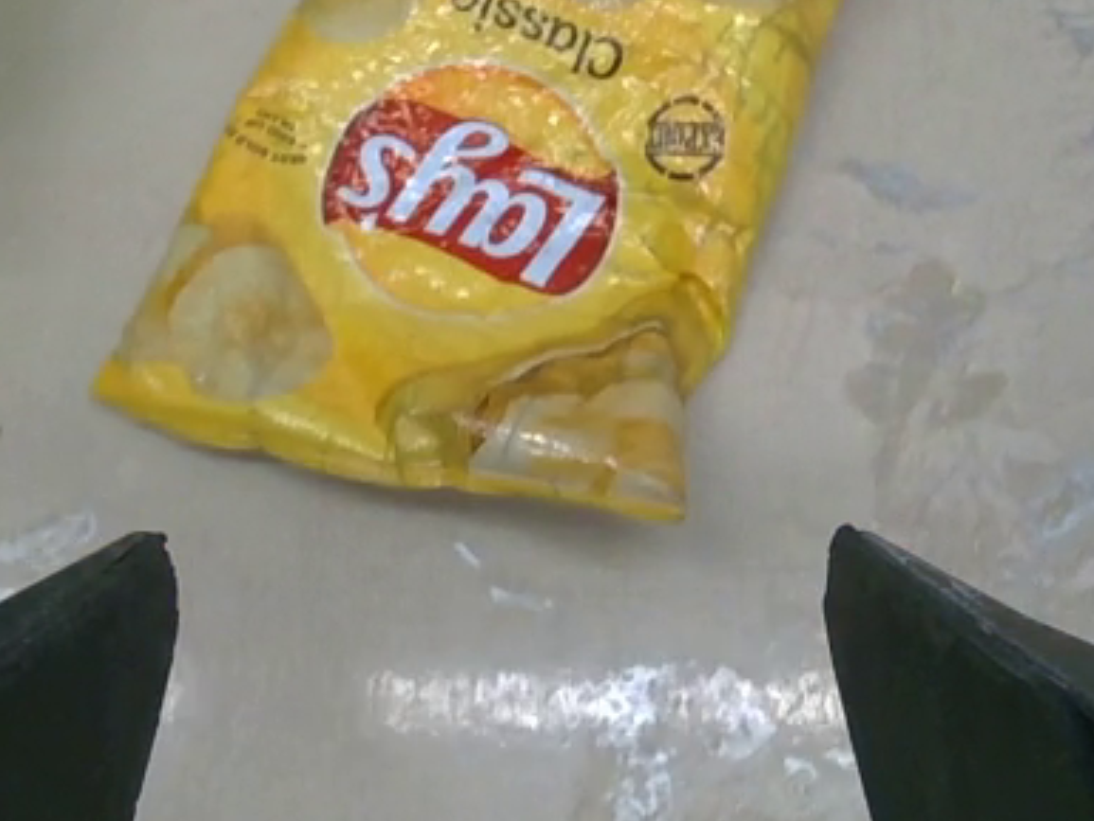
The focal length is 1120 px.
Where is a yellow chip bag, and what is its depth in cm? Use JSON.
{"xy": [475, 214], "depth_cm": 33.4}
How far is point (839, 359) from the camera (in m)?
0.332
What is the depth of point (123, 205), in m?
0.345
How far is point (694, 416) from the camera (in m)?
0.326
